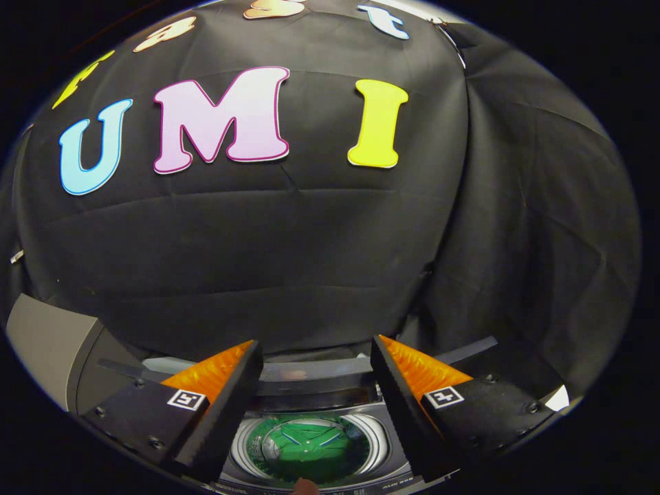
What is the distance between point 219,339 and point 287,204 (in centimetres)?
63.4

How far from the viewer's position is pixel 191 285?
2.042 feet

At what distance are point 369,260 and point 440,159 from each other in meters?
0.467

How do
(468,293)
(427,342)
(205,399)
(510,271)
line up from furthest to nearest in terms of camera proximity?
(427,342)
(468,293)
(510,271)
(205,399)

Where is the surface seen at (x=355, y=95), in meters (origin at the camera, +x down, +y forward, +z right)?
(-0.474, 0.473, 0.076)

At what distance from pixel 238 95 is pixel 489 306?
3.351ft

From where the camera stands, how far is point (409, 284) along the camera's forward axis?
0.835 metres

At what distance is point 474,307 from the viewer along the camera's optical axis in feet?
2.149

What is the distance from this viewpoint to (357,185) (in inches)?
24.26

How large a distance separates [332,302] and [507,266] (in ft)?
2.000

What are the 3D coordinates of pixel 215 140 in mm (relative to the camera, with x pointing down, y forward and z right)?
(-313, 453, -282)

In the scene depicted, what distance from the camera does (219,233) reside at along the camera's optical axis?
0.580m

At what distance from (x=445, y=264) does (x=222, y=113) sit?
3.032ft

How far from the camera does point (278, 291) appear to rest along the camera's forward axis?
0.694m

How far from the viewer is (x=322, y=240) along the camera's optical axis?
0.676m

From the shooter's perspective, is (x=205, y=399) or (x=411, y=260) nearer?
(x=205, y=399)

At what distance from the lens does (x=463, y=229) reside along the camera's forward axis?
27.51 inches

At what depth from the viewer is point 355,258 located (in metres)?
0.735

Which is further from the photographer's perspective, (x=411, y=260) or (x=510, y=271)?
(x=411, y=260)

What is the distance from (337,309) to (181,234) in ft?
1.955

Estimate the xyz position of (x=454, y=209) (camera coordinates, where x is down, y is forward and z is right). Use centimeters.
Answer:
(-16.4, 72.8, 45.8)

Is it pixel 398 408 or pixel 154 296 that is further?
pixel 154 296

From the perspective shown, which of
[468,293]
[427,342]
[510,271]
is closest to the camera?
[510,271]
